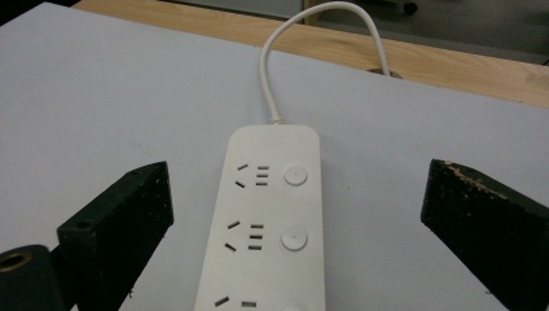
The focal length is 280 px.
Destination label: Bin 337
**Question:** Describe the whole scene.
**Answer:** A white power strip with sockets and round buttons lies on a pale surface, its white cord curving away toward a wooden edge at the back. Two dark, worn gripper fingers reach in from the left and right sides.

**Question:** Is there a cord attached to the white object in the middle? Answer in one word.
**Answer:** Yes

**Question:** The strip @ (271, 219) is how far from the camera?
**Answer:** around 17.0 cm

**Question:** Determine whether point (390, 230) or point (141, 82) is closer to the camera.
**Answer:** point (390, 230)

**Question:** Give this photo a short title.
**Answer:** Power strip between gripper fingers

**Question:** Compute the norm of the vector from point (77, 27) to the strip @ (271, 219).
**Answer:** around 46.3 cm

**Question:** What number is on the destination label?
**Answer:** 337

